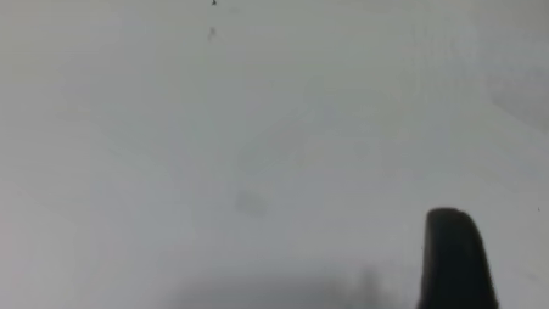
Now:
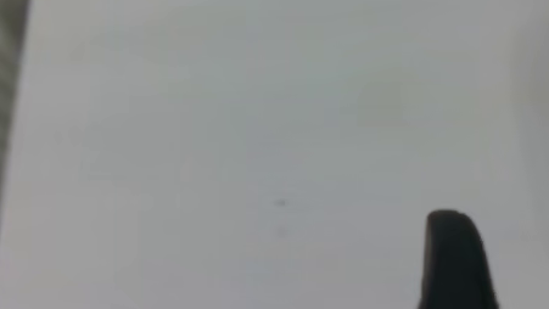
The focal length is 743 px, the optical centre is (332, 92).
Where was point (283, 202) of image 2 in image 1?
[217, 5]
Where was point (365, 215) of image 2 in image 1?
[305, 32]
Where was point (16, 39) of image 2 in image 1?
out of view
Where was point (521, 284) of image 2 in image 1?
[454, 123]
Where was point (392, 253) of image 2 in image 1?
[327, 75]
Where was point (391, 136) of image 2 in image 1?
out of view
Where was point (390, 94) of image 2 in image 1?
out of view
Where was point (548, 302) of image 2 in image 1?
[478, 144]
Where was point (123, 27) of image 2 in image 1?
out of view
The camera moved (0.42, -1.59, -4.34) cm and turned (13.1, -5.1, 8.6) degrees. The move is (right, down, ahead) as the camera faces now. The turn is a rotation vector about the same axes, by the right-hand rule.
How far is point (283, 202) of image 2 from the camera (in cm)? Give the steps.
Same point in image 1: (217, 5)
Lens distortion: small
Without the rotation = (217, 5) rotated by (-13.1, 5.1, -8.6) degrees = (285, 188)
Disparity in y = 188 - 202 = -14 px
Pixels from centre = 188 - 92 = 96 px
Depth = (focal length × move down - pixels from centre × move ahead) / disparity = (743 × (-1.59) - 96 × (-4.34)) / (-14) = (-1181.37 - (-416.64)) / (-14) = -764.73 / (-14) = 54.6 cm
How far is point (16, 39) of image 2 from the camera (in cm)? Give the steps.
Same point in image 1: out of view, so can't triangulate
Depth ≈ 82.0 cm
